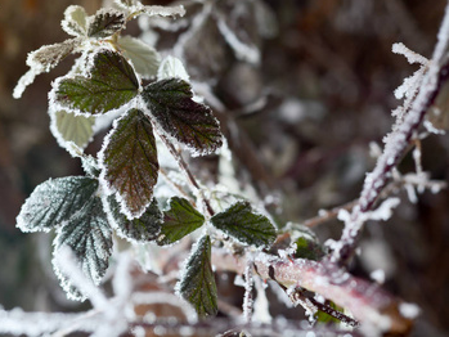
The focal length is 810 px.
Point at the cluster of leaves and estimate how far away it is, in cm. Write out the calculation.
Position in the image: (129, 151)
Edge pixels: (82, 9), (201, 315)
Size in the image = √((201 − 82)² + (315 − 9)²) = 328 px
True size ≈ 12.0 cm
Distance = focal length × true size / size in the image = 810 × 12.0 / 328 = 29.6 cm
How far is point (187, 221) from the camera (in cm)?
31.2
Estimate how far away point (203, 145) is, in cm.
29.0
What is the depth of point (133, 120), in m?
0.292
